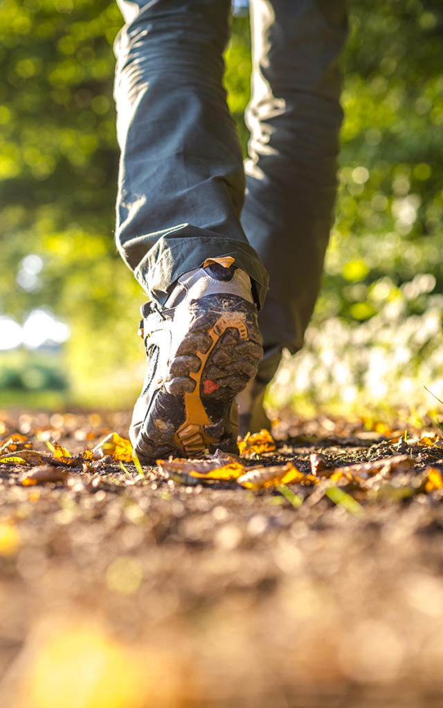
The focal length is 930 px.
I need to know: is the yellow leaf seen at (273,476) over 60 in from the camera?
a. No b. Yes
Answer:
a.
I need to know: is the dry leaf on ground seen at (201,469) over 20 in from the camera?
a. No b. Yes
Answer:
b.
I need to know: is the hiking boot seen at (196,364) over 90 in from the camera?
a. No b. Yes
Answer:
a.
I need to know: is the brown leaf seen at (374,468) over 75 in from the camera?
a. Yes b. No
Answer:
b.
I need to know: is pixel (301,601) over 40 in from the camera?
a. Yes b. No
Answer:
b.
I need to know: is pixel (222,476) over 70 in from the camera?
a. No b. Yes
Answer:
a.
